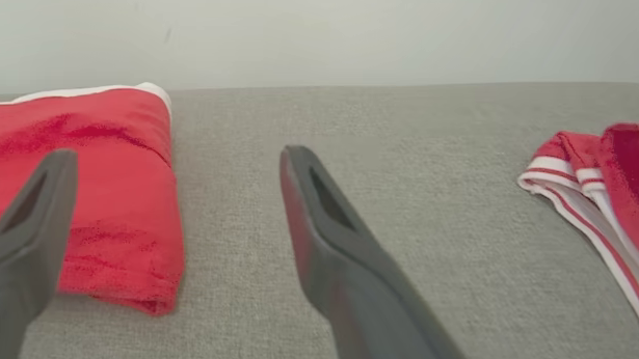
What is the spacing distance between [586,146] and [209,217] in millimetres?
213

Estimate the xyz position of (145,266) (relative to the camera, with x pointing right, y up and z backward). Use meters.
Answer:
(-0.076, -0.039, -0.217)

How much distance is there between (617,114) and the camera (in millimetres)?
439

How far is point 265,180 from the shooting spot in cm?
31.8

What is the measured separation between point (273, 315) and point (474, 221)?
0.418 feet

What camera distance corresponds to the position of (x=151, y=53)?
575 millimetres

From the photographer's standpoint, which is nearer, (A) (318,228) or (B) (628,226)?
(A) (318,228)

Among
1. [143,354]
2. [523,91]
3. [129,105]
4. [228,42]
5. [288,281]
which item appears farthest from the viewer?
[228,42]

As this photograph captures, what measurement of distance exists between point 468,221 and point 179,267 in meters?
0.159

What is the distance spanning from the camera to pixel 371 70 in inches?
24.30

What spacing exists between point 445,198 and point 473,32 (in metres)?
0.352

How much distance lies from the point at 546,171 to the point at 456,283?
10.2 centimetres

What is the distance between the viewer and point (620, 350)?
0.244 meters

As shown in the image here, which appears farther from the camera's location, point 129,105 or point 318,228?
point 129,105

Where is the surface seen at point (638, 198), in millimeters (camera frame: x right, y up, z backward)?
(151, -8, -284)

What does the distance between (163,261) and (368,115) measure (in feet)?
0.739

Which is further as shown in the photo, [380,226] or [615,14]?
[615,14]

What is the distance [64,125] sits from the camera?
266 millimetres

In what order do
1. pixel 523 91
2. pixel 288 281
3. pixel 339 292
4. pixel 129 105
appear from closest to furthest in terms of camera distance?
1. pixel 339 292
2. pixel 288 281
3. pixel 129 105
4. pixel 523 91

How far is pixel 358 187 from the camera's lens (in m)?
0.319

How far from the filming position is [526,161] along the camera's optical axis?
35.7 cm

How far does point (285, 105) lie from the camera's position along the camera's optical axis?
414 millimetres

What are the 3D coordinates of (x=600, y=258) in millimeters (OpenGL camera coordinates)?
(134, -38, -285)
